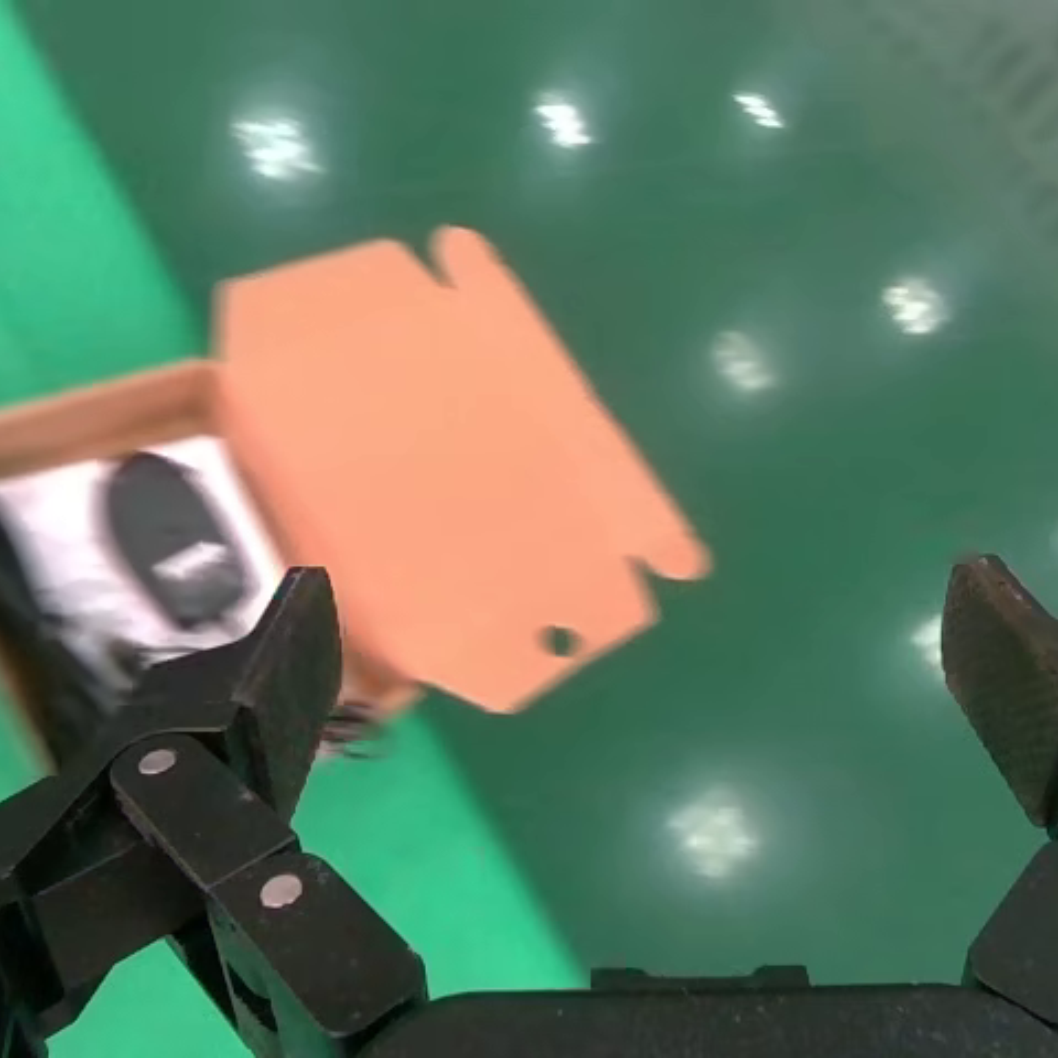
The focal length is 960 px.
For my lab report, what is the width of the mouse in centimeters? 6
